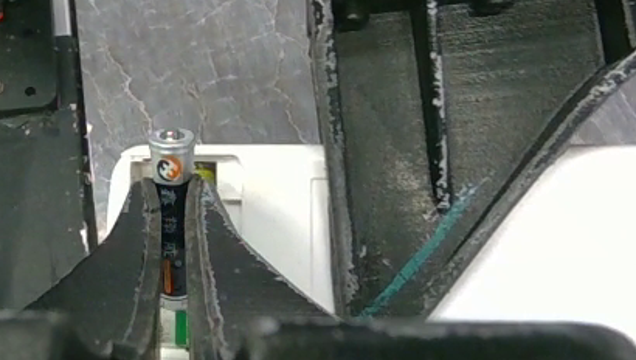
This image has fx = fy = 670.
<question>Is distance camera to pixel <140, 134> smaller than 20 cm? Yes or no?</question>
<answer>no</answer>
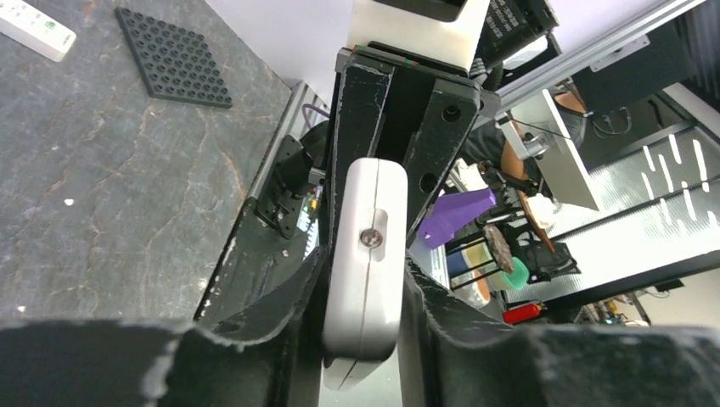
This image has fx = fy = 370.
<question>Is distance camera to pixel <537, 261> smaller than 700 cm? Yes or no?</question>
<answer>yes</answer>
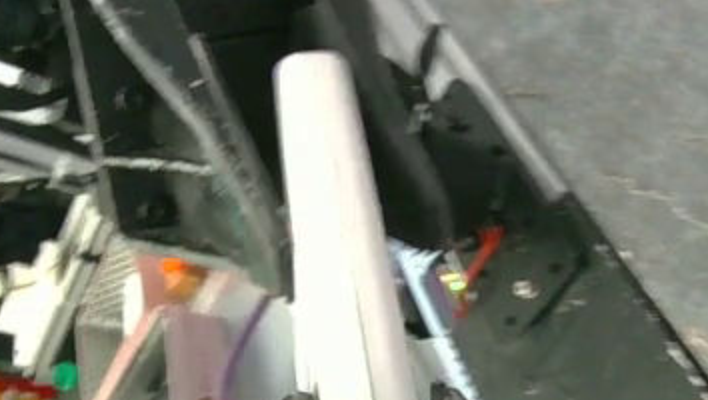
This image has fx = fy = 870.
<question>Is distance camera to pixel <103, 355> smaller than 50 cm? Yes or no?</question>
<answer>no</answer>
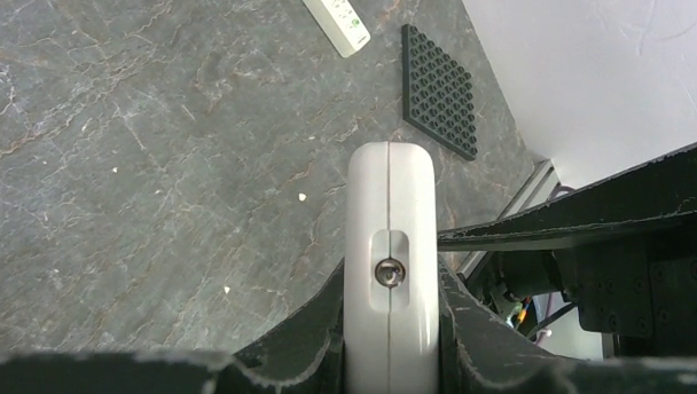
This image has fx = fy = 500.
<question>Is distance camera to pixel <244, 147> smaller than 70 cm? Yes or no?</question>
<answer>yes</answer>
